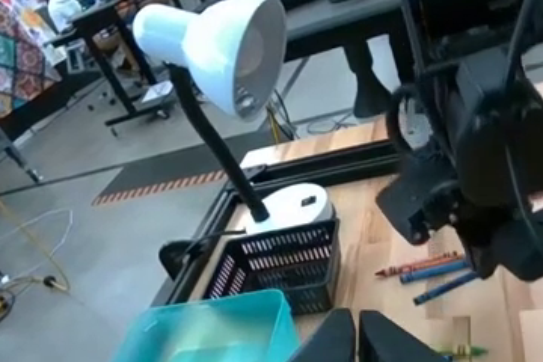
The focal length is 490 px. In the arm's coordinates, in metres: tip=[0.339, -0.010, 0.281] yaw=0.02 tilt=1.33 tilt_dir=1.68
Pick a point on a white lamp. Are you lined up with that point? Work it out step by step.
White lamp: at (217, 46)
Where the gripper would land, going straight down: below the picture
Error right in the picture ~ -0.109 m
Error up in the picture ~ 0.422 m
Picture right, in the arm's axes = (cos(yaw), sin(yaw)) = (cos(0.02), sin(0.02)) = (1.000, 0.020)
Picture up, in the arm's axes = (-sin(yaw), cos(yaw)) = (-0.020, 1.000)
Move = error right * picture right + error up * picture up = -0.109 * (1.000, 0.020) + 0.422 * (-0.020, 1.000) = (-0.117, 0.420) m
Target = tip + move = (0.339, -0.010) + (-0.117, 0.420) = (0.222, 0.410) m
Length of the move = sqrt((-0.117)**2 + 0.420**2) = 0.436 m
Lined up (within 0.02 m)? 0.436 >= 0.02, so no
